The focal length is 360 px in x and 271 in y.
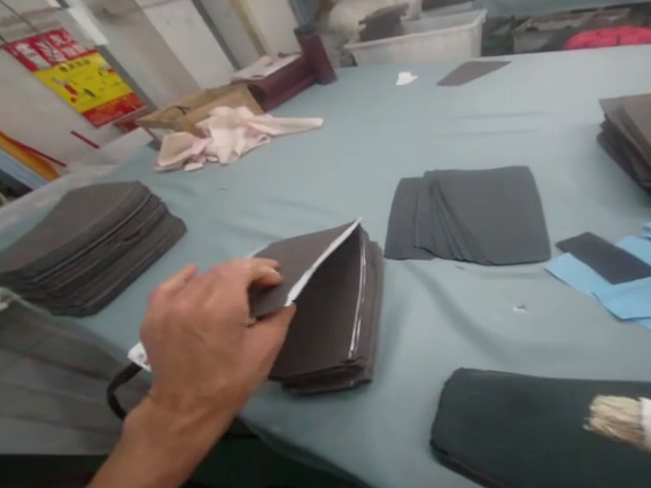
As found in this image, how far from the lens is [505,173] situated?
499 millimetres

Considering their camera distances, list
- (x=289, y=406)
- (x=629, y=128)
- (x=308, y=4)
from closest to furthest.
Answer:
(x=289, y=406)
(x=629, y=128)
(x=308, y=4)

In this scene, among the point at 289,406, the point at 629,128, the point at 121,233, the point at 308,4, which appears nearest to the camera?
the point at 289,406

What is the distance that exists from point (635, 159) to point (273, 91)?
961 mm

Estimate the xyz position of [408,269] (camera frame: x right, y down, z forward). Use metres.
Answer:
(0.100, 0.041, 0.423)

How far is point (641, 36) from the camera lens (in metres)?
1.363

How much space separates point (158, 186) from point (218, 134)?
0.208m

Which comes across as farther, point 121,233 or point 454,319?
point 121,233

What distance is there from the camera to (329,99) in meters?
1.013

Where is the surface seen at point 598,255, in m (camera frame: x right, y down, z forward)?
(0.291, 0.018, 0.345)

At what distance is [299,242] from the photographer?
0.415m

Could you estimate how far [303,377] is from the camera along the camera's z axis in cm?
32.5

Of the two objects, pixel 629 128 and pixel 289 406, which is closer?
pixel 289 406

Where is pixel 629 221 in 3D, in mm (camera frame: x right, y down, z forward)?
(352, -33, 366)

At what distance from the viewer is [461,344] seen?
327 mm

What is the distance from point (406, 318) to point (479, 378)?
10.4 centimetres

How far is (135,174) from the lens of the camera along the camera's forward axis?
996 mm

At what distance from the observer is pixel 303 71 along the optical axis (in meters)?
1.140

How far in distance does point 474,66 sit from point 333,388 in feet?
3.538

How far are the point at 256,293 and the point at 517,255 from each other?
0.280 m

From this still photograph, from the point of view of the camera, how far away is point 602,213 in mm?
388

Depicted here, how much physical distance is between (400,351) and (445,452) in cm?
10.9
